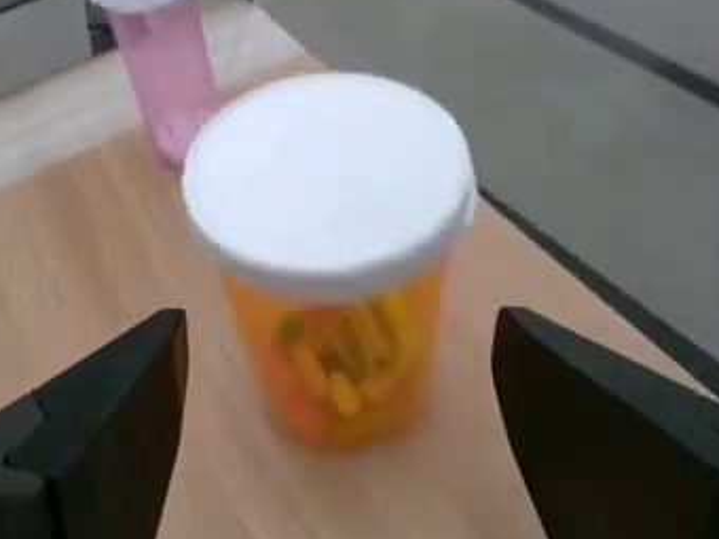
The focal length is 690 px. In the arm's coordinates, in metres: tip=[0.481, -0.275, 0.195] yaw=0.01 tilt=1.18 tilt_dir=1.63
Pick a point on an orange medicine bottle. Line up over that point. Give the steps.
Orange medicine bottle: at (330, 250)
Where the gripper would land: (344, 337)
Error right in the image ≈ -0.001 m
Error up in the image ≈ -0.004 m
Image right, in the arm's axes = (cos(yaw), sin(yaw)) = (cos(0.01), sin(0.01)) = (1.000, 0.010)
Image up, in the arm's axes = (-sin(yaw), cos(yaw)) = (-0.010, 1.000)
Move = error right * image right + error up * image up = -0.001 * (1.000, 0.010) + (-0.004) * (-0.010, 1.000) = (-0.001, -0.004) m
Target = tip + move = (0.481, -0.275) + (-0.001, -0.004) = (0.480, -0.279) m
Length of the move = sqrt((-0.001)^2 + (-0.004)^2) = 0.004 m
Lined up before moving (within 0.02 m)? 0.004 < 0.02, so yes
